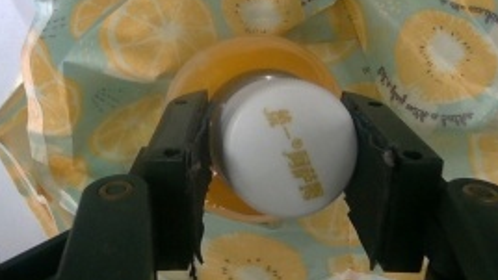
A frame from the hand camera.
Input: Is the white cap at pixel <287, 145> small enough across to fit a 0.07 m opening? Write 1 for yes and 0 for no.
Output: 1
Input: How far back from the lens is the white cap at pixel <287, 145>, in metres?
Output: about 0.09 m
